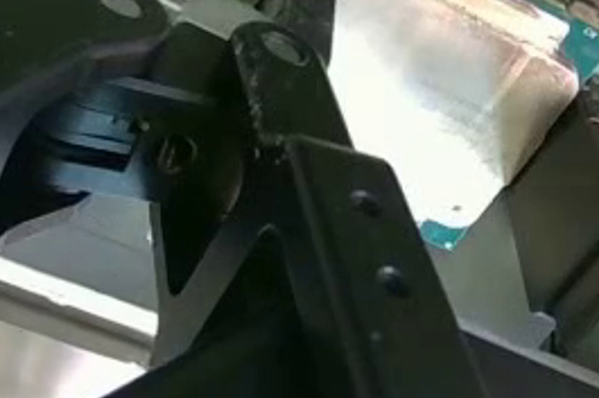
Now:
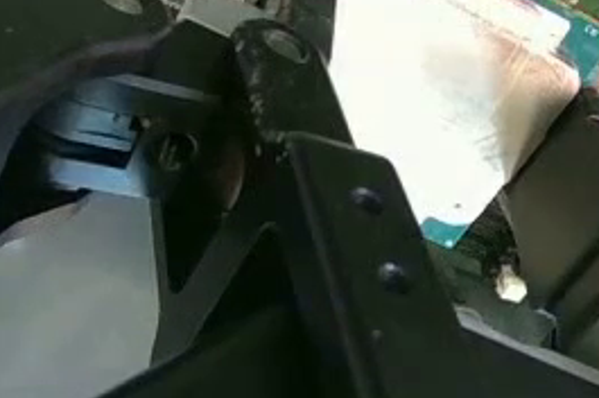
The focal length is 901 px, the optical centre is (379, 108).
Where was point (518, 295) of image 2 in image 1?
hidden
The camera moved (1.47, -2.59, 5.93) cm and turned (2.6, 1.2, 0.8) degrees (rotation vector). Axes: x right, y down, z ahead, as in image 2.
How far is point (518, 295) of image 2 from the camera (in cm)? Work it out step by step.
Match in image 1: hidden, so can't triangulate
Estimated depth ≈ 28.3 cm
